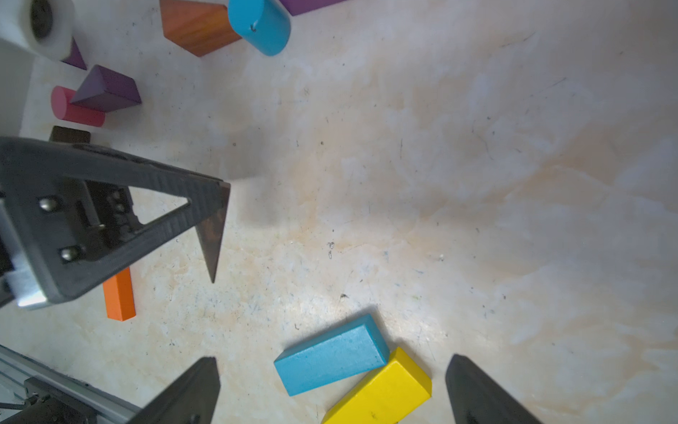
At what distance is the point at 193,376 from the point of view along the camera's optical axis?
7.8 cm

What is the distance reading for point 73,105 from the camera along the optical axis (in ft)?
0.779

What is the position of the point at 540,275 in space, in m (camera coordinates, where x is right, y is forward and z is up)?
(0.109, 0.131, -0.032)

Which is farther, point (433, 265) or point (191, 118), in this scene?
point (191, 118)

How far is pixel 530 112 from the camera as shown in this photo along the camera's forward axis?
0.420 ft

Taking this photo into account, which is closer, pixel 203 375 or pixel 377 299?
pixel 203 375

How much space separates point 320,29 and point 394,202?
0.387 ft

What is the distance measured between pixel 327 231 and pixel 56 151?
0.444 feet

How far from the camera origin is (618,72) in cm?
11.5

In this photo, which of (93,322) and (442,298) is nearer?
(442,298)

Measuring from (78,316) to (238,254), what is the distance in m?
0.324

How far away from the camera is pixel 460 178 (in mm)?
142

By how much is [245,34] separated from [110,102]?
0.593ft

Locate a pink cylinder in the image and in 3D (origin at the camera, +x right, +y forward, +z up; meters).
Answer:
(71,106), at (-0.262, 0.237, 0.096)

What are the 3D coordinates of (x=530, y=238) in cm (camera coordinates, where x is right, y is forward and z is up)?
(10.3, 13.1, -1.4)

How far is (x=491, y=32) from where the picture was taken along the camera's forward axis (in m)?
0.132

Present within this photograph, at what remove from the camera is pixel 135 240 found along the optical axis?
114 millimetres

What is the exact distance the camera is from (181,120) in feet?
0.730
